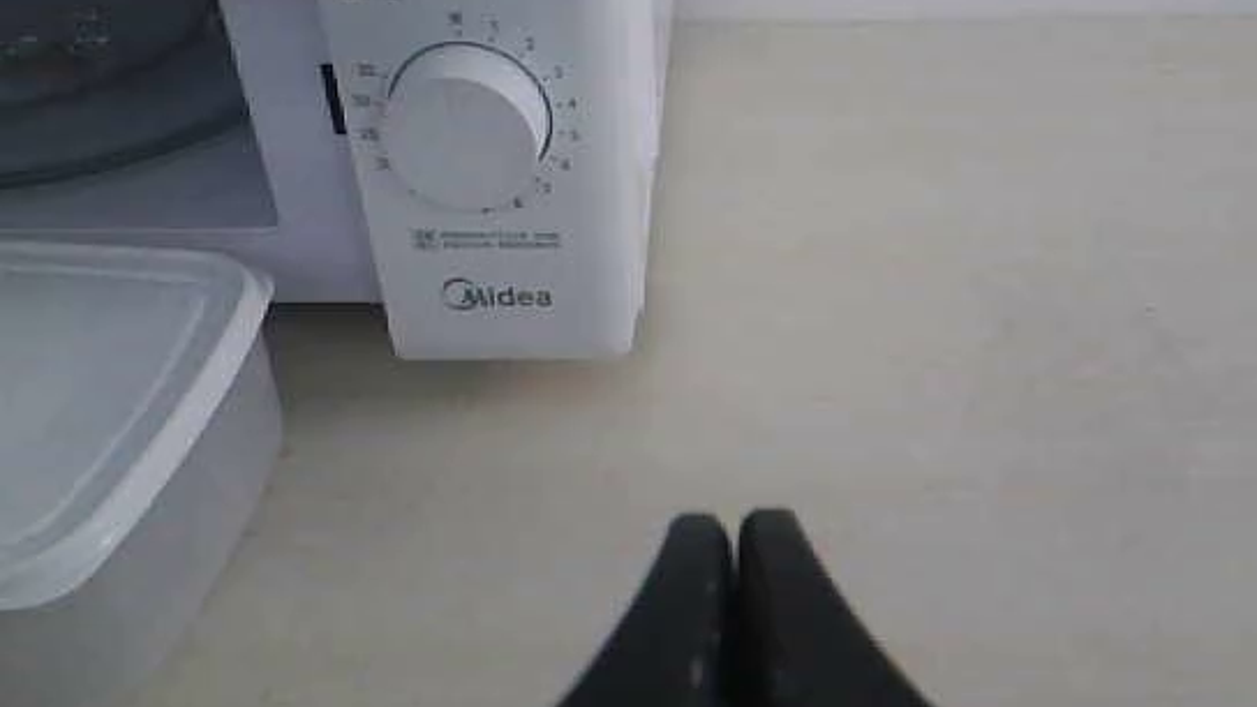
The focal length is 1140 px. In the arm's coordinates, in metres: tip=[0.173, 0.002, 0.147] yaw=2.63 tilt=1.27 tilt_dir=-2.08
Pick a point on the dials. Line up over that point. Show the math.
Dials: at (465, 128)
Going straight down, the gripper lands: below the picture
Gap right in the picture ~ -0.073 m
Gap up in the picture ~ 0.204 m
Picture right, in the arm's axes = (cos(yaw), sin(yaw)) = (cos(2.63), sin(2.63)) = (-0.872, 0.490)
Picture up, in the arm's axes = (-sin(yaw), cos(yaw)) = (-0.490, -0.872)
Move = gap right * picture right + gap up * picture up = -0.073 * (-0.872, 0.490) + 0.204 * (-0.490, -0.872) = (-0.036, -0.214) m
Target = tip + move = (0.173, 0.002) + (-0.036, -0.214) = (0.137, -0.212) m
Distance to move = sqrt((-0.036)**2 + (-0.214)**2) = 0.217 m
Lined up already (within 0.02 m)? 0.217 >= 0.02, so no
